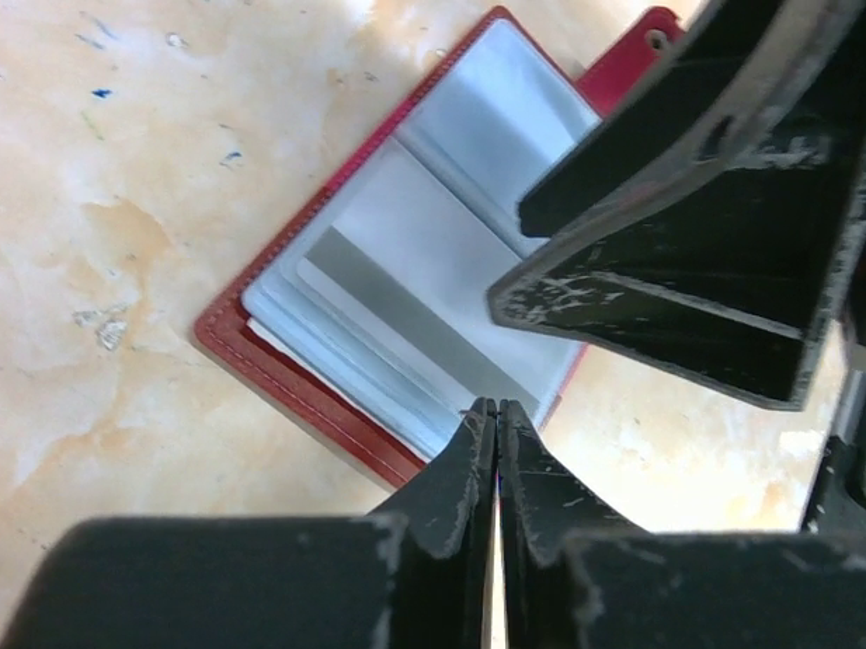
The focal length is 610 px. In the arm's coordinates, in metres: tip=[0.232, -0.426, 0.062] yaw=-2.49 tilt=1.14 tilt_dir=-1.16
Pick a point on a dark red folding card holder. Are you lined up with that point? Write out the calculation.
Dark red folding card holder: at (261, 365)
Going straight down, the gripper lands at: (435, 425)
Error right in the image ≈ -0.052 m
Error up in the image ≈ 0.014 m
Image right, in the arm's axes = (cos(yaw), sin(yaw)) = (cos(-2.49), sin(-2.49)) = (-0.795, -0.606)
Image up, in the arm's axes = (-sin(yaw), cos(yaw)) = (0.606, -0.795)
Move = error right * image right + error up * image up = -0.052 * (-0.795, -0.606) + 0.014 * (0.606, -0.795) = (0.050, 0.020) m
Target = tip + move = (0.232, -0.426) + (0.050, 0.020) = (0.282, -0.406) m
Length of the move = sqrt(0.050^2 + 0.020^2) = 0.054 m
Lined up (within 0.02 m)? 0.054 >= 0.02, so no
